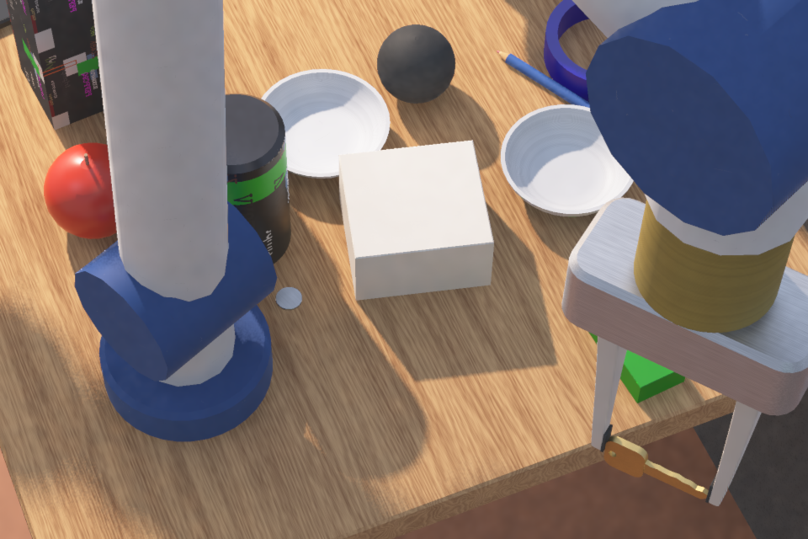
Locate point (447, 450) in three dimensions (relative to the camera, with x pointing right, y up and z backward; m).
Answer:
(0.028, -0.118, -1.334)

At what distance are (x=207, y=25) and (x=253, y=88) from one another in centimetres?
47.3

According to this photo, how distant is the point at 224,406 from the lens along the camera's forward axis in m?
1.313

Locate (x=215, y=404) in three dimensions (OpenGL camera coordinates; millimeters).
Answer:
(-121, -86, -1311)

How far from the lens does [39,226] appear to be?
1430 mm

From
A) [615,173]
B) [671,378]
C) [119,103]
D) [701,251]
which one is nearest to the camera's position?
[701,251]

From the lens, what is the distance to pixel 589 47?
5.010 feet

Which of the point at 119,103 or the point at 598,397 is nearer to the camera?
the point at 598,397

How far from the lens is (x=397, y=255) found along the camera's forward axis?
53.56 inches

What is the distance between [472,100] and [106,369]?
1.150 ft

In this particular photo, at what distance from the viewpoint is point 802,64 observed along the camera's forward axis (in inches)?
27.61

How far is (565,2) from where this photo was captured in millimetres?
1520

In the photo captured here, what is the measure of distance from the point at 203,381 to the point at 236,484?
70 mm

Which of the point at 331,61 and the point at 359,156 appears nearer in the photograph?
the point at 359,156

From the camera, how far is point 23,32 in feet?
4.685

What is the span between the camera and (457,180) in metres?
1.393

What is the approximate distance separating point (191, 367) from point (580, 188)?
12.64 inches
